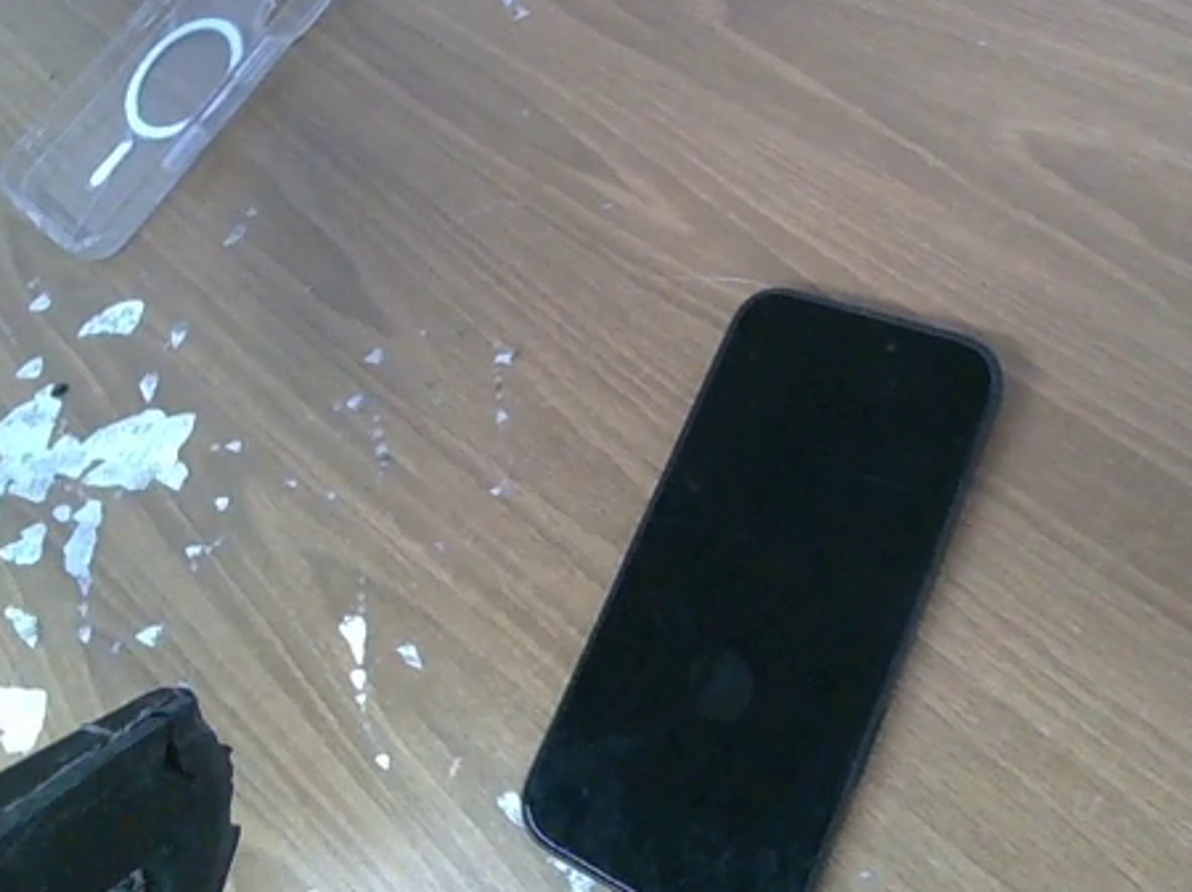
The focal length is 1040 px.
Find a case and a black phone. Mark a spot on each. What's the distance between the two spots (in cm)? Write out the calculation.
Case: pixel (139, 117), depth ≈ 39.0 cm
Black phone: pixel (703, 753), depth ≈ 23.1 cm
Offset in the image plane ≈ 28.4 cm
Depth offset = 39.0 − 23.1 = 15.9 cm
Total distance = √(offset in the image plane² + depth offset²) = √(28.4² + 15.9²) = 32.5 cm
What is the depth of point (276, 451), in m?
0.311
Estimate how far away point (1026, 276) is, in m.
0.259
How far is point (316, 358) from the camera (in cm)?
32.0
